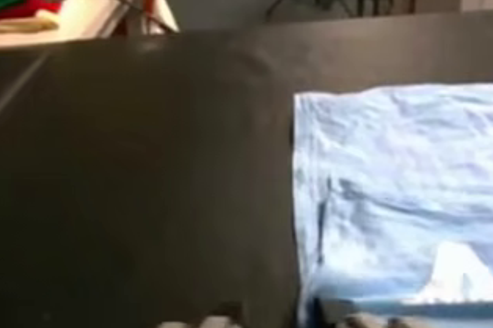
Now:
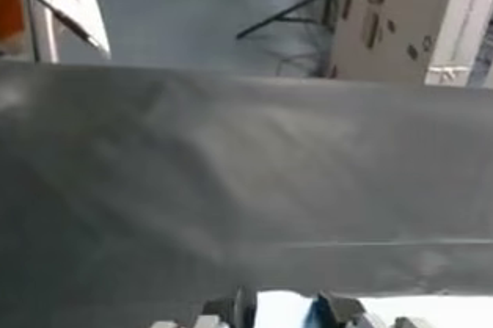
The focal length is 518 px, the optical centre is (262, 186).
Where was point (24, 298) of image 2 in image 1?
[176, 103]
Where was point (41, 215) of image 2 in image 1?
[178, 81]
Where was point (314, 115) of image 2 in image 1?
[321, 35]
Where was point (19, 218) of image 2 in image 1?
[168, 83]
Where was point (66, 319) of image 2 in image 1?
[196, 107]
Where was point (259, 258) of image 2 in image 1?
[287, 84]
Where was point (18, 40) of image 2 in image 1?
hidden
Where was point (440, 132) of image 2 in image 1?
[398, 33]
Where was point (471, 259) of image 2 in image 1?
[403, 76]
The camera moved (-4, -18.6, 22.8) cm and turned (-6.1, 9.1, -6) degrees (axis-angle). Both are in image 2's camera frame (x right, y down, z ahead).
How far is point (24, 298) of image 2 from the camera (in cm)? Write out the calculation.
Match in image 1: (176, 103)
Lens distortion: small
Without the rotation = (176, 103) rotated by (6.1, -9.1, 6) degrees = (98, 27)
Disparity in y = 27 − 298 = -271 px
Pixels from centre = 27 − 186 = -159 px
Depth = (focal length × move down − pixels from centre × move ahead) ÷ disparity = (518 × (-18.6) − (-159) × 22.8) ÷ (-271) = (-9634.8 − (-3625.2)) ÷ (-271) = -6009.6 ÷ (-271) = 22.2 cm
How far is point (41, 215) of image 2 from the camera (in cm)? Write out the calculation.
Match in image 1: (178, 81)
Lens distortion: small
Without the rotation = (178, 81) rotated by (6.1, -9.1, 6) degrees = (102, 3)
Disparity in y = 3 − 215 = -212 px
Pixels from centre = 3 − 186 = -183 px
Depth = (focal length × move down − pixels from centre × move ahead) ÷ disparity = (518 × (-18.6) − (-183) × 22.8) ÷ (-212) = (-9634.8 − (-4172.4)) ÷ (-212) = -5462.4 ÷ (-212) = 25.8 cm
